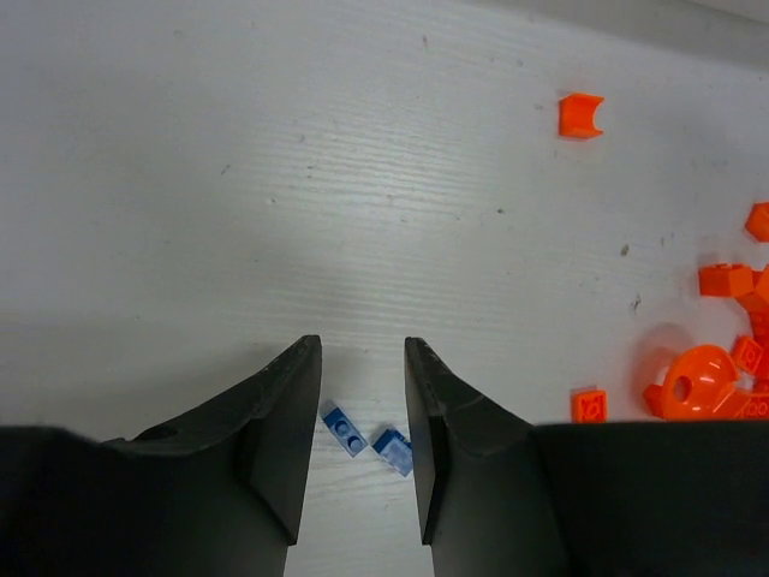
To move the small orange brick at (722,279) onto the spot of the small blue brick at (340,426) by the shortest path, which way does it go in the image, left or right?
left
If the robot must leave behind whichever item appears nearer the top of the photo, which of the small orange brick at (722,279) or the small blue brick at (340,426) does it take?
the small blue brick
Between the small orange brick at (722,279) and the small blue brick at (340,426), which would max() with key set to pixel x return, the small orange brick at (722,279) or the small blue brick at (340,426)?
the small orange brick
Turn the image a quarter turn anticlockwise: which of the small orange brick at (722,279) or the small blue brick at (340,426) is then nearer the left-hand edge?
the small orange brick
